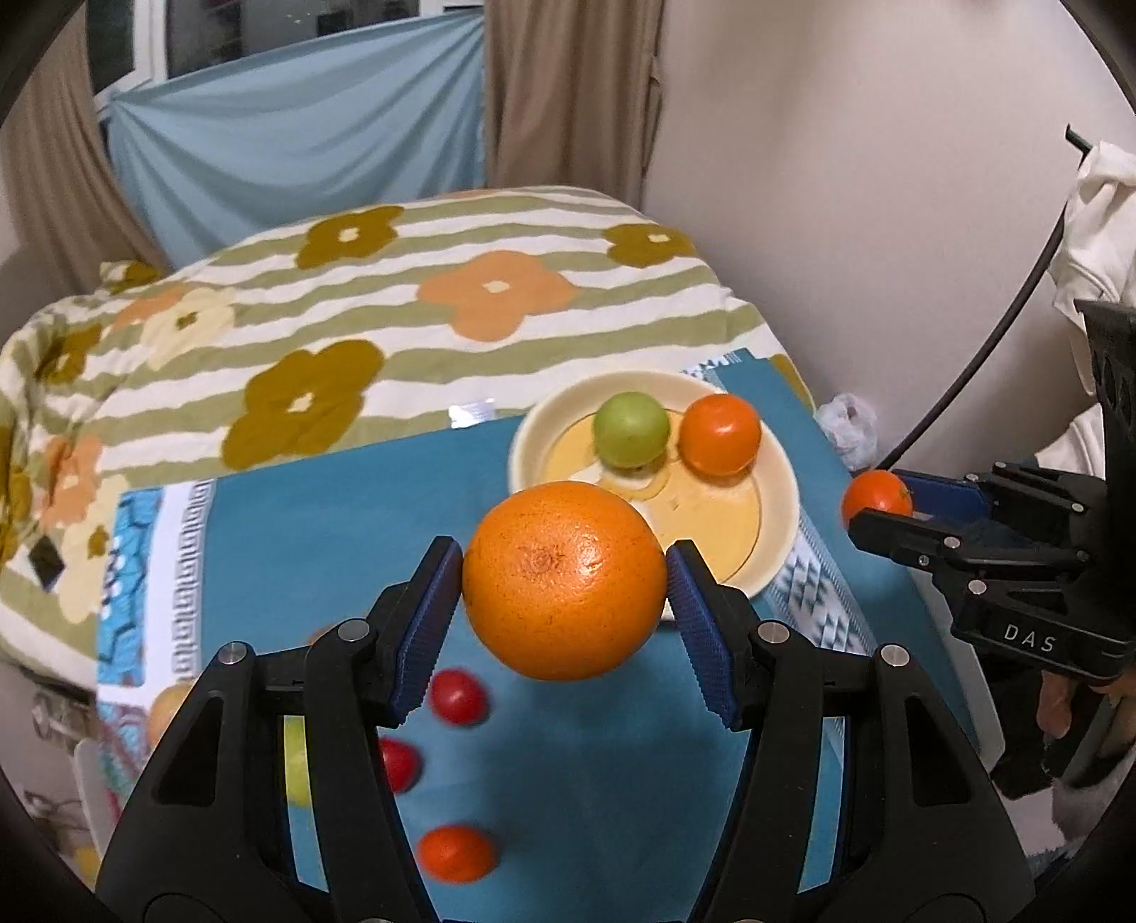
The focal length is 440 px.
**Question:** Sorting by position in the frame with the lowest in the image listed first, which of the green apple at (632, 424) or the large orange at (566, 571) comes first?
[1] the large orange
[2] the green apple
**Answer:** [1] the large orange

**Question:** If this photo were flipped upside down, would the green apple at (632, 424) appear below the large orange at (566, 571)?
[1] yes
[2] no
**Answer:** [1] yes

